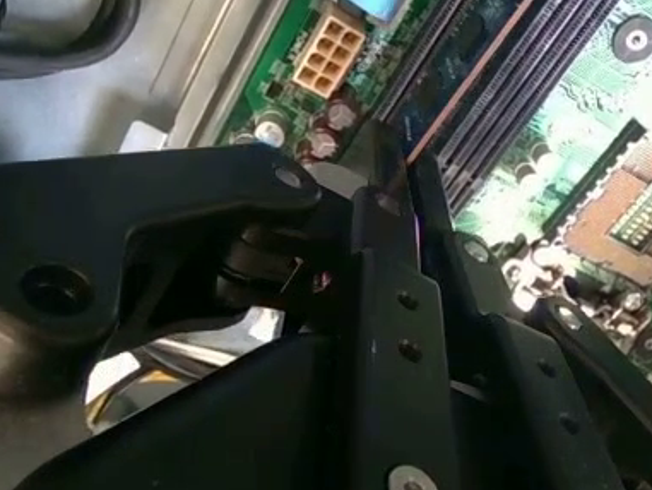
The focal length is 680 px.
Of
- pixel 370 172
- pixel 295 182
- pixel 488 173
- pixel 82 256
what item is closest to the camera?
pixel 82 256

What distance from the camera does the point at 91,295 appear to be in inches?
2.89

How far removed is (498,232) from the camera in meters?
0.195

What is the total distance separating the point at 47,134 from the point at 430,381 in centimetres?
15.3

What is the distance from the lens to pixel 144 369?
224mm

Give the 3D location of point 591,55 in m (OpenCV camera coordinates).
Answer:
(0.067, -0.048, 0.165)

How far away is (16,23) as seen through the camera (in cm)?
17.7

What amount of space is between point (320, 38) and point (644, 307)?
0.440ft

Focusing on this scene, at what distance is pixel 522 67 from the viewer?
0.161m

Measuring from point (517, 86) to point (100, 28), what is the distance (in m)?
0.107

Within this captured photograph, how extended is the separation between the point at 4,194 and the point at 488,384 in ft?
0.215

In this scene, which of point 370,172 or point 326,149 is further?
point 326,149

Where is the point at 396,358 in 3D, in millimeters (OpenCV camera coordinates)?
(8, 13, 81)

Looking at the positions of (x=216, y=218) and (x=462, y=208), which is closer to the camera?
(x=216, y=218)

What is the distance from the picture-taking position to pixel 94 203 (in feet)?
0.280

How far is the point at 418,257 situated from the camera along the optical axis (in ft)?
0.365

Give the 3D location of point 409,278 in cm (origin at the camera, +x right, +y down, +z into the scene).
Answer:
(1.2, 0.5, 9.8)

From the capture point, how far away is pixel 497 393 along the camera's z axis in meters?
0.090

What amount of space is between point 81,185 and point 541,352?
6.6cm

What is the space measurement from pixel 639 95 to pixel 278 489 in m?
0.148

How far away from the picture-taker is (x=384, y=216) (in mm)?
117

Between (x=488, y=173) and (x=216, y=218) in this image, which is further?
(x=488, y=173)

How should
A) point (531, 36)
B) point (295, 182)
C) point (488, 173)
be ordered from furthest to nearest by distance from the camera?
point (488, 173) > point (531, 36) > point (295, 182)
